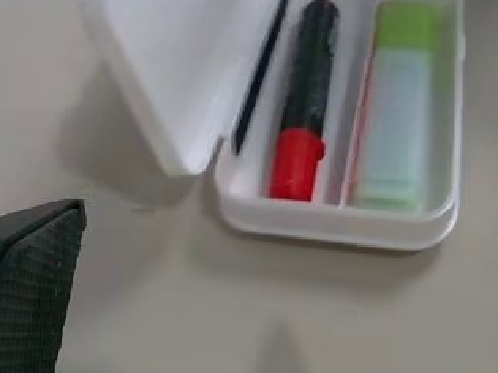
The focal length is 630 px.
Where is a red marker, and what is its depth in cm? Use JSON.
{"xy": [299, 150], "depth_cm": 22.5}
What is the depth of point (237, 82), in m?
0.252
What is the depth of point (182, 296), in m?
0.210
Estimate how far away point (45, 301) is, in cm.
8.5
